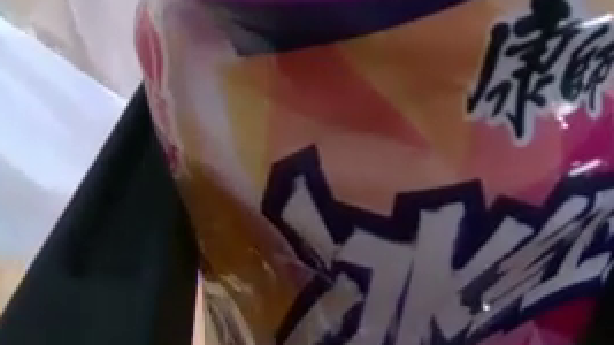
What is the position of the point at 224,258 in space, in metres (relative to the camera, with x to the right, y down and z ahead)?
(-0.009, 0.009, 0.087)

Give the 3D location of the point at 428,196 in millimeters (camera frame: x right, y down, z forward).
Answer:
(11, 2, 71)

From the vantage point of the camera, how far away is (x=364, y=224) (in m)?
0.07

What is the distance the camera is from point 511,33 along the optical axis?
62 mm

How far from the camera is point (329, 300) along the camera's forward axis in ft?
0.26

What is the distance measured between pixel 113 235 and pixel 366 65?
4.0 cm

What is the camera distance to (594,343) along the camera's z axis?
0.302ft

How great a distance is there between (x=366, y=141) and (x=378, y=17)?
0.040ft

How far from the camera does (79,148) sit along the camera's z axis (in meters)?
0.22

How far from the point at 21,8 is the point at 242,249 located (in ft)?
1.25

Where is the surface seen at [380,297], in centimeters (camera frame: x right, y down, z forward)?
(0.7, 1.2, 7.8)

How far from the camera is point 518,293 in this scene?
3.12 inches

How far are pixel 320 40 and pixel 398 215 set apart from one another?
0.062 ft

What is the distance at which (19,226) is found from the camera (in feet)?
0.80

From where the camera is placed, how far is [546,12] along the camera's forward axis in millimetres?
62

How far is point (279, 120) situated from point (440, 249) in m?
0.02

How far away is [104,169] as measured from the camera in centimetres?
9.5

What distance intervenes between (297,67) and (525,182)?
24 millimetres
